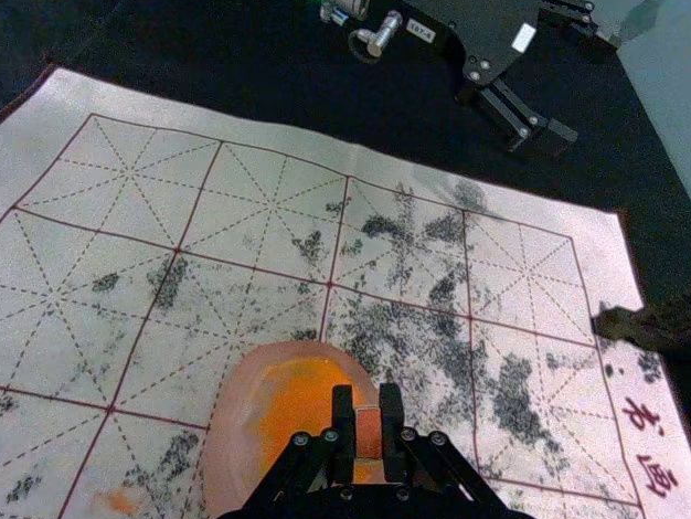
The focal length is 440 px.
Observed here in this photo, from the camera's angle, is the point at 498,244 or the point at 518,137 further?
the point at 498,244

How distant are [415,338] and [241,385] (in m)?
0.113

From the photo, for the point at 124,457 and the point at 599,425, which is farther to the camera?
the point at 599,425

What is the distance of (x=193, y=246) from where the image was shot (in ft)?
0.910

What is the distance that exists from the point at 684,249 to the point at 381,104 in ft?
1.007

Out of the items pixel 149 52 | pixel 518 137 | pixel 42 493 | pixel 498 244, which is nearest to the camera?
pixel 42 493

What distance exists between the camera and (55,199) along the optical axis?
0.273 meters

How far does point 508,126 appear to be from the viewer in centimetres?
24.8

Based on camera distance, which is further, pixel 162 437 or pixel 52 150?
pixel 52 150

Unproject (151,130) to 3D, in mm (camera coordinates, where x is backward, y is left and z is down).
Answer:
(-323, 145, -96)

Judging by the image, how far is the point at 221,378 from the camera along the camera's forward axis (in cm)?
23.7

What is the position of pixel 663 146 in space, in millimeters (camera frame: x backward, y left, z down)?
(-487, -360, -128)

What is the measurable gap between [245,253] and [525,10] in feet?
0.741

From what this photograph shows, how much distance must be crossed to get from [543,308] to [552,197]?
12.5 cm

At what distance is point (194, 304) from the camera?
0.256m

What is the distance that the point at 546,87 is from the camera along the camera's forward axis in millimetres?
498

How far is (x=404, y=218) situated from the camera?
0.334 m

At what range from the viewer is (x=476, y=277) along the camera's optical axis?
0.318 meters

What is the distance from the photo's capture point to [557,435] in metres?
0.264

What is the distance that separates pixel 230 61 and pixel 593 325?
37.3 cm

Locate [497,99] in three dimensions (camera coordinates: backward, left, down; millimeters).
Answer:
(-246, -86, -91)

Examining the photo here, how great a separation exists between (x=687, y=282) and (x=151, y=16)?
1.755 feet

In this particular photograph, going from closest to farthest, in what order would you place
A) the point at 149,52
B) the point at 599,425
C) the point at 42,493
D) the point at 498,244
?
the point at 42,493
the point at 599,425
the point at 498,244
the point at 149,52
